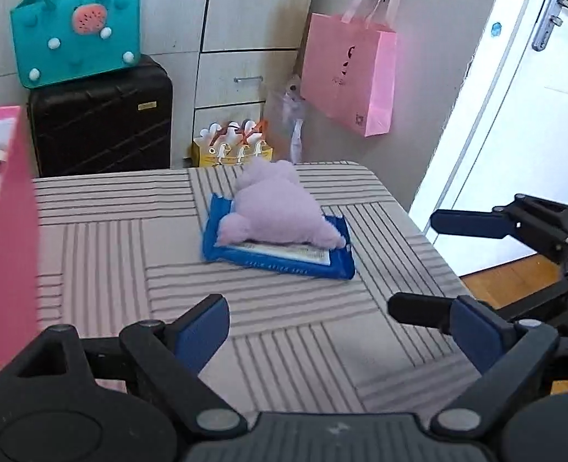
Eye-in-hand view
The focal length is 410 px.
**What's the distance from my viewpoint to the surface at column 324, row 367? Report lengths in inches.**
11.2

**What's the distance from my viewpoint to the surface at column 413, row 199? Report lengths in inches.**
37.3

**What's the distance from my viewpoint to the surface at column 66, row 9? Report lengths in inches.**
26.4

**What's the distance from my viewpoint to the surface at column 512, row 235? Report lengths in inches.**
9.5

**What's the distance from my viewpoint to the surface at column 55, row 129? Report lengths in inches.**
31.4

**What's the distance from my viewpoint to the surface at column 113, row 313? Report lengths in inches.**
11.2

